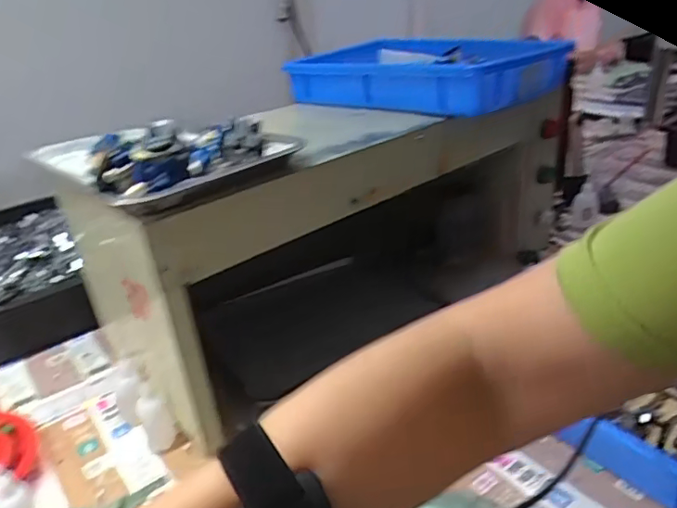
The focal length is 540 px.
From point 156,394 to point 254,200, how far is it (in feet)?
0.792

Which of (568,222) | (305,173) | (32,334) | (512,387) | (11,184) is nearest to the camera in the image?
(512,387)

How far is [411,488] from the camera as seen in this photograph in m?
0.234

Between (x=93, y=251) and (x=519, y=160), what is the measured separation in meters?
0.652

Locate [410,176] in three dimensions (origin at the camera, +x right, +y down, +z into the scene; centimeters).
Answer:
(8.4, -9.1, 63.8)

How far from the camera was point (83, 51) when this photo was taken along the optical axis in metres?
1.038

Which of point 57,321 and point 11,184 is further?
point 11,184

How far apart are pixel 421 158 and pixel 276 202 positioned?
0.643ft

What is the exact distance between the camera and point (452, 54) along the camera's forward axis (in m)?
0.790

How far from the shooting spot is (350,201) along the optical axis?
58.7 centimetres

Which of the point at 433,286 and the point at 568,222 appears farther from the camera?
the point at 568,222

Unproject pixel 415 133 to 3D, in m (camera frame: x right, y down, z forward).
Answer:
(0.090, -0.140, 0.631)

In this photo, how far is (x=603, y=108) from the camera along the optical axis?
1.573 metres

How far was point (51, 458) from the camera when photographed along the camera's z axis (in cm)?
59.3

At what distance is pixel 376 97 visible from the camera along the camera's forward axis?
739mm

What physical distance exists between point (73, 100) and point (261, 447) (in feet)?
4.105

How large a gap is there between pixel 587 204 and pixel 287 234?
655mm

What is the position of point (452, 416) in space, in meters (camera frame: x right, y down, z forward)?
(0.049, 0.070, 0.233)

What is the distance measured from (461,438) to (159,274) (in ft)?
1.044

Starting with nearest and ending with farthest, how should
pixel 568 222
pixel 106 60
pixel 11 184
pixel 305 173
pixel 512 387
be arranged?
1. pixel 512 387
2. pixel 305 173
3. pixel 568 222
4. pixel 106 60
5. pixel 11 184

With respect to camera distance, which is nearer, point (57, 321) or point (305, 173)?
point (305, 173)

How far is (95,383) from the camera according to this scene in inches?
27.87

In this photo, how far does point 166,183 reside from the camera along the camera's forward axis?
0.477 m
